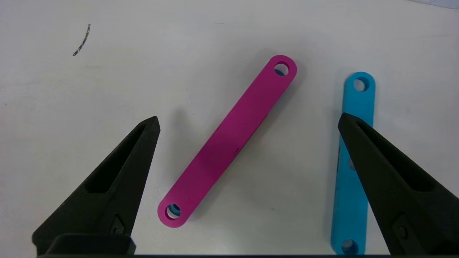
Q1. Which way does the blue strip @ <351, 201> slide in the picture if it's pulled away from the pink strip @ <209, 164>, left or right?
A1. right

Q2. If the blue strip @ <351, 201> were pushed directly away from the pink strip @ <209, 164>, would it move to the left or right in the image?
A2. right

